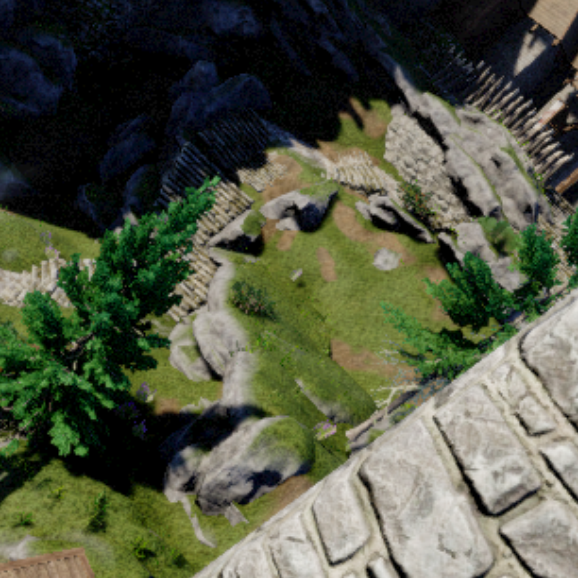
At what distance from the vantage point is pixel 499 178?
114 feet

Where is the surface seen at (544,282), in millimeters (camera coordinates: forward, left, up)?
(16509, -6130, -32)

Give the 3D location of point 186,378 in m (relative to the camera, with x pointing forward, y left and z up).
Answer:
(18.86, 3.34, -2.92)

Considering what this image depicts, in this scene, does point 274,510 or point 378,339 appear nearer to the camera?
point 274,510

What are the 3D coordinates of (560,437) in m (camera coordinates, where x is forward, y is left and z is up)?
(2.43, -1.00, -0.58)

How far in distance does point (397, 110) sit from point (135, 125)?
14921mm

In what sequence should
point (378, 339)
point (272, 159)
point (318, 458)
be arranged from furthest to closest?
point (272, 159) → point (378, 339) → point (318, 458)

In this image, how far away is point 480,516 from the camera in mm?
2473

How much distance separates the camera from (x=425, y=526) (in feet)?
8.48

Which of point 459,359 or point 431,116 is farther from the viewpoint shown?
point 431,116

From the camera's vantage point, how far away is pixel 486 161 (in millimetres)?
35161

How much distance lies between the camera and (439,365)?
53.9 feet

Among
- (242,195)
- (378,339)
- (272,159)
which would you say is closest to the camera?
(378,339)

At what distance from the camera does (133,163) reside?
1231 inches

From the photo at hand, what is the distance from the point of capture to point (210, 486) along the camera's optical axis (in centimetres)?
1422

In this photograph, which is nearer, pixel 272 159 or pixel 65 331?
pixel 65 331

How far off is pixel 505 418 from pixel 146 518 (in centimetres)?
1337

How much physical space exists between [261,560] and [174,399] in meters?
15.3

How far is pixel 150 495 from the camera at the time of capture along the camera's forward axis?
14.6 meters

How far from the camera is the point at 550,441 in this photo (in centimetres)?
244

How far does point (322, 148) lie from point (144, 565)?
89.1ft

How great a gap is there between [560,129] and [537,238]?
28.1 metres

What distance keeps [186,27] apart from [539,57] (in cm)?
2241
